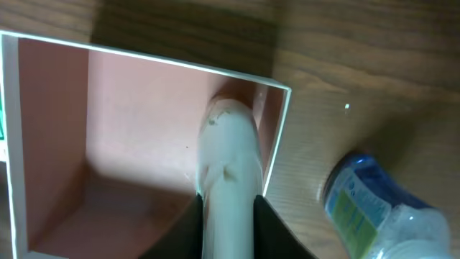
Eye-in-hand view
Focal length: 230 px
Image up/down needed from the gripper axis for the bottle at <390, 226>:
down
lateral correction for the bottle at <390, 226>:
right
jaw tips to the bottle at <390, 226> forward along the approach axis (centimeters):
4.9
